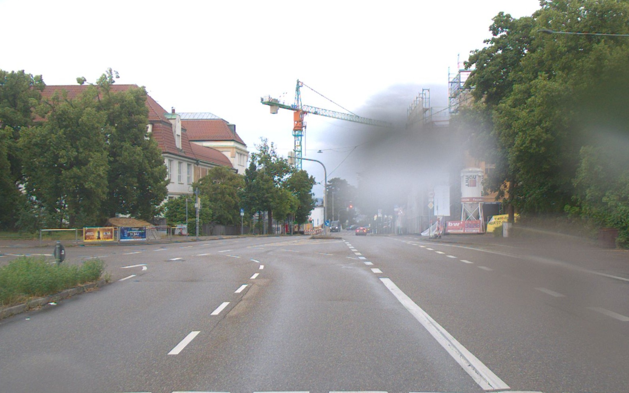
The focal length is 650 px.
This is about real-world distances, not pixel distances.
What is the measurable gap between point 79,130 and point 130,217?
14.7 m

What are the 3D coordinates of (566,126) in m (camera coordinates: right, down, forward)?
(13.01, -3.43, 33.03)

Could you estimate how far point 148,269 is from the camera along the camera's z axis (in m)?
19.9

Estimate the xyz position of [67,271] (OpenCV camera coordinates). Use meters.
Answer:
(-4.90, 1.41, 13.06)

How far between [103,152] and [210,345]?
44.9 metres

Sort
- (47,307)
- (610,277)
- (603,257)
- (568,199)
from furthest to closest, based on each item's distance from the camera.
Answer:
(568,199)
(603,257)
(610,277)
(47,307)

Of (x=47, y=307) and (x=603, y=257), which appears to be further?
(x=603, y=257)

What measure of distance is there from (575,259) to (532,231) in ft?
60.8

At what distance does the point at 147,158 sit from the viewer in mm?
58320

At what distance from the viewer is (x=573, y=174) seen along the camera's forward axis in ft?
127

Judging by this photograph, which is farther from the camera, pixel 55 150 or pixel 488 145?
pixel 55 150

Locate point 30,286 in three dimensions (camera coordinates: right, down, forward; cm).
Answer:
(-535, 162, 1243)

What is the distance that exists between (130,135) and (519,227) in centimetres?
3234

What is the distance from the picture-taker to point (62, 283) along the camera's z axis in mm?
12801

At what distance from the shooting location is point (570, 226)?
115 ft

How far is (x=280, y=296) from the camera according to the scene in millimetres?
12630

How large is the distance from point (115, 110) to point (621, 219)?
1586 inches

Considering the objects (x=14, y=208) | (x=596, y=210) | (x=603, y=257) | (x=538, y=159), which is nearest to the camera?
(x=603, y=257)

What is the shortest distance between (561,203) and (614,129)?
6.83m

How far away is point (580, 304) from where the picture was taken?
11419mm

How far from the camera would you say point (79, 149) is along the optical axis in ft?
157

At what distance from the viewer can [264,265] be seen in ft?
68.5
